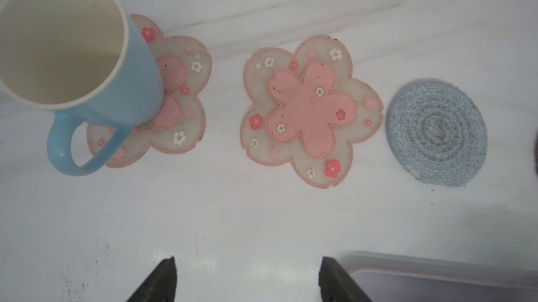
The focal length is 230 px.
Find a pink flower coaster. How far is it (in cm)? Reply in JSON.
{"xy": [315, 112], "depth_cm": 24.6}
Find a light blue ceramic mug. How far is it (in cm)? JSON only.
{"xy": [72, 58], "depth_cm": 18.8}
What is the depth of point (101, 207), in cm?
22.8
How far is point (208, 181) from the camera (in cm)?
23.4
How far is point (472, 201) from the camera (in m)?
0.239
